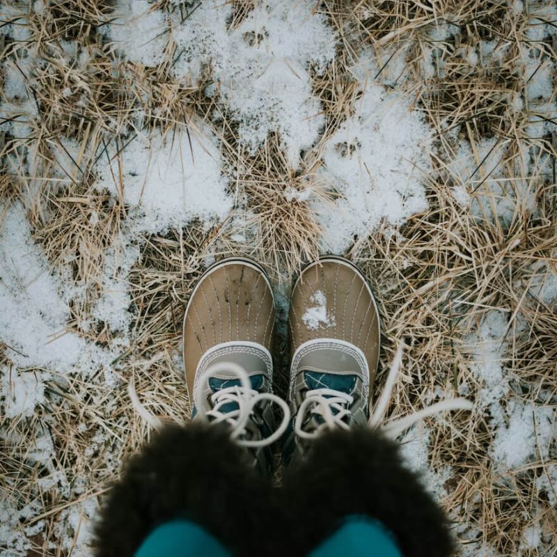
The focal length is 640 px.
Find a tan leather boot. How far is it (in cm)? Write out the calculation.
Location: (233, 354)
Edge pixels: (223, 260), (254, 462)
Span in the image = sqrt((254 - 223)**2 + (462 - 260)**2) = 204 px
Real span ~ 23.1 cm
Distance from the camera = focal length * real span / span in the image = 640 * 23.1 / 204 = 72.5 cm
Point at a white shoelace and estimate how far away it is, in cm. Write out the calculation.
Location: (341, 402)
Edge pixels: (296, 415), (469, 401)
Span in the image = sqrt((469 - 296)**2 + (415 - 401)**2) = 174 px
Real span ~ 18.0 cm
Distance from the camera = focal length * real span / span in the image = 640 * 18.0 / 174 = 66.2 cm
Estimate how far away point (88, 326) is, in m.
0.730
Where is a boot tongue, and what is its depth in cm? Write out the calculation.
Location: (234, 383)
Edge pixels: (212, 392), (264, 380)
Span in the image = sqrt((264 - 212)**2 + (392 - 380)**2) = 53 px
Real span ~ 5.9 cm
Distance from the camera = focal length * real span / span in the image = 640 * 5.9 / 53 = 71.2 cm
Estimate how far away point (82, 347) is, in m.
0.731
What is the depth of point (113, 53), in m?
0.705
